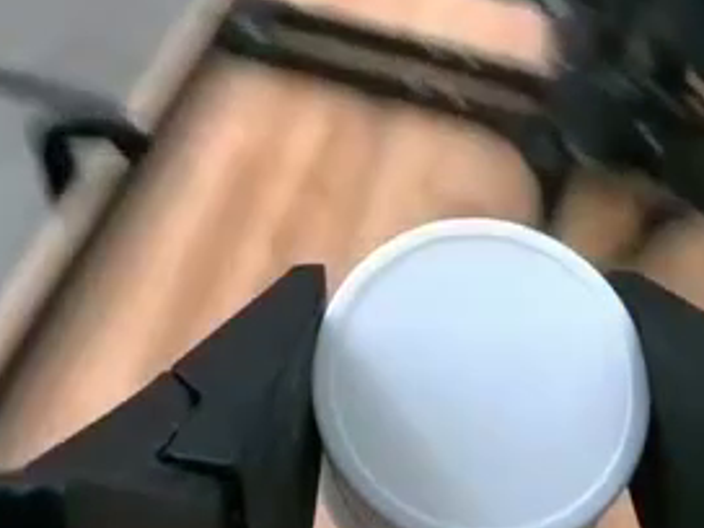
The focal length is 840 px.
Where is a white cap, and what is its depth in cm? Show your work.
Pixel: (480, 355)
Opposite edges: (317, 408), (645, 408)
Size in pixels = 645 - 317 = 328 px
True size ≈ 3.5 cm
Distance from the camera = focal length · true size / size in pixels = 840 · 3.5 / 328 = 9.0 cm
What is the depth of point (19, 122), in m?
1.790
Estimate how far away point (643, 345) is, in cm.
9.1
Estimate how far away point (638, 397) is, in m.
0.090
